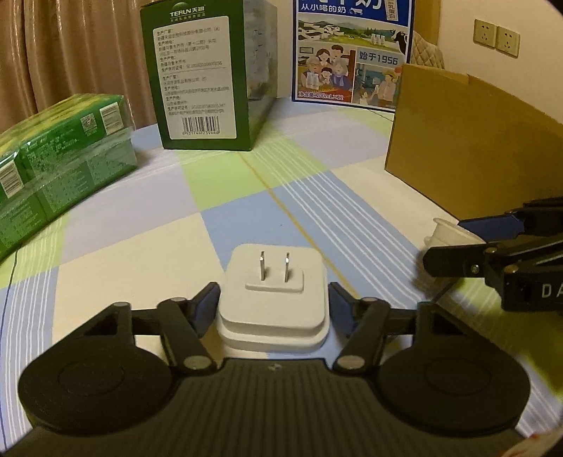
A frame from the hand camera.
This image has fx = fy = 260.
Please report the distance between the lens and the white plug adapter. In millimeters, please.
122mm
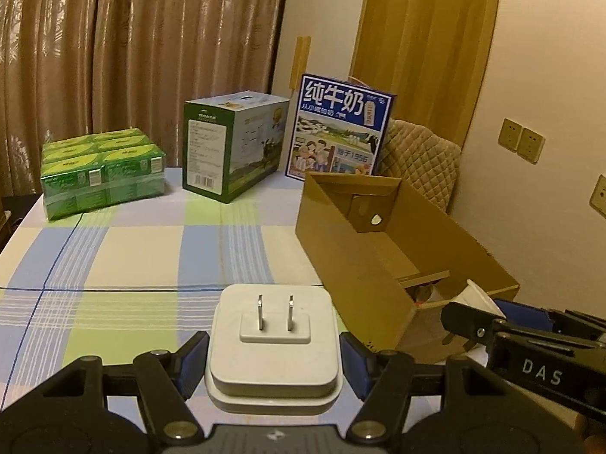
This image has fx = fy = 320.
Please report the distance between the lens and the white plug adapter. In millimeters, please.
126mm
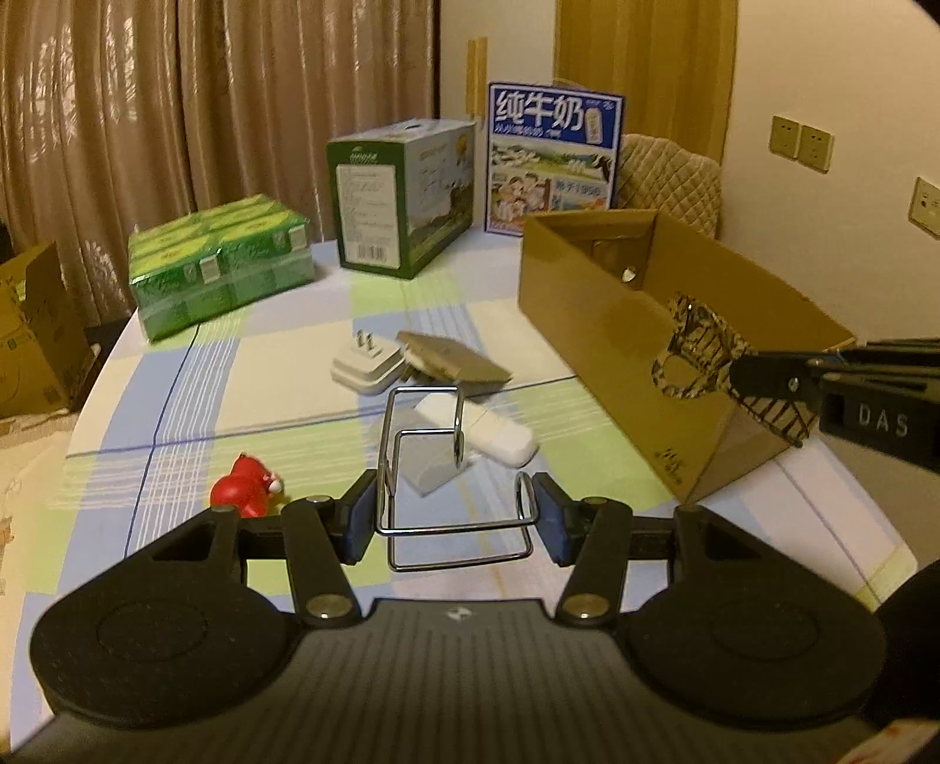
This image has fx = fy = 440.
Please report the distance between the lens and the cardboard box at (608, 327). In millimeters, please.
372mm
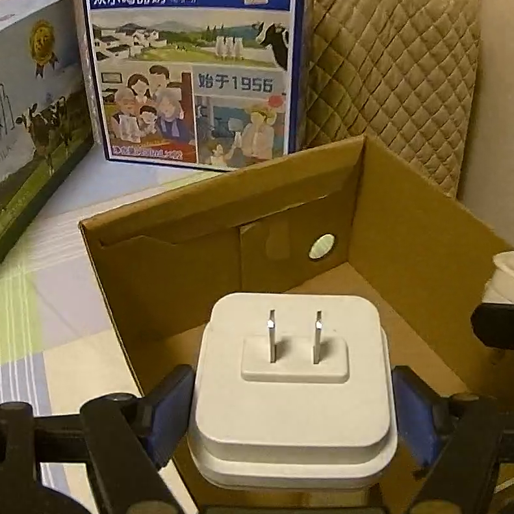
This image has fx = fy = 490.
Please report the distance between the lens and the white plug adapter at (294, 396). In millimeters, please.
127mm
